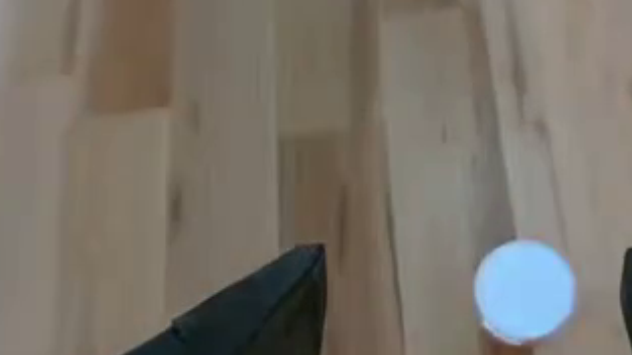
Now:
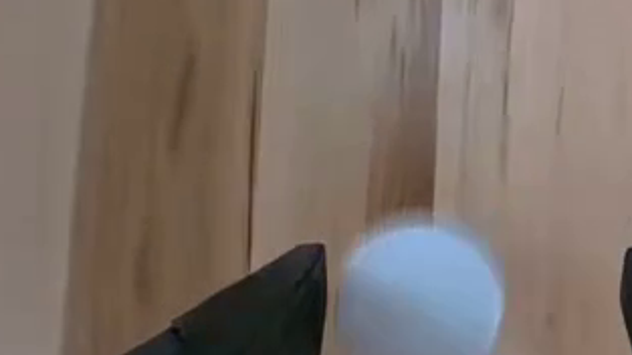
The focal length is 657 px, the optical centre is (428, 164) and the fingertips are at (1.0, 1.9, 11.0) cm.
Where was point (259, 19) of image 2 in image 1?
[384, 164]
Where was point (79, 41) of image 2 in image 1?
[272, 200]
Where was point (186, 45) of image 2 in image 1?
[340, 192]
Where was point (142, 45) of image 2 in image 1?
[312, 195]
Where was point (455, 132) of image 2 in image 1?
[526, 216]
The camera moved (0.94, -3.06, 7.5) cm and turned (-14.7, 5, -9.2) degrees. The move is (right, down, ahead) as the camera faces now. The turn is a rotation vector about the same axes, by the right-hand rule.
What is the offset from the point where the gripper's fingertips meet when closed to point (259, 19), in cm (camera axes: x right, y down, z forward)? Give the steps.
Same point in image 1: (384, 164)
Lens distortion: small
Without the rotation = (384, 164) rotated by (14.7, -5, 9.2) degrees = (338, -21)
Shift in x = 338 - 259 = 79 px
Pixels from centre = 338 - 428 = -90 px
Depth = (focal length * move right - pixels from centre * move ahead) / shift = (657 * 0.94 - (-90) * 7.5) / 79 = (617.58 - (-675)) / 79 = 1292.58 / 79 = 16.4 cm
Right of the camera = (x - centre x) * depth / focal length = (259 - 428) * 16.4 / 657 = -4.2 cm
Down from the camera = (y - centre y) * depth / focal length = (19 - 164) * 16.4 / 657 = -3.6 cm
Offset = (right, down, depth) - fingertips = (-4.2, -3.6, 16.4) - (1.0, 1.9, 11.0) = (-5.2, -5.5, 5.4) cm
Would the fingertips close on that exact spot? no
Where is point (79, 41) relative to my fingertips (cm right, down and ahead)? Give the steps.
Same point in image 1: (272, 200)
Lens distortion: small
Without the rotation = (272, 200) rotated by (14.7, -5, 9.2) degrees = (215, -3)
Shift in x = 215 - 79 = 136 px
Pixels from centre = 215 - 428 = -213 px
Depth = (focal length * move right - pixels from centre * move ahead) / shift = (657 * 0.94 - (-213) * 7.5) / 136 = (617.58 - (-1597.5)) / 136 = 2215.08 / 136 = 16.3 cm
Right of the camera = (x - centre x) * depth / focal length = (79 - 428) * 16.3 / 657 = -8.7 cm
Down from the camera = (y - centre y) * depth / focal length = (41 - 164) * 16.3 / 657 = -3.1 cm
Offset = (right, down, depth) - fingertips = (-8.7, -3.1, 16.3) - (1.0, 1.9, 11.0) = (-9.7, -5.0, 5.3) cm
Would the fingertips close on that exact spot? no
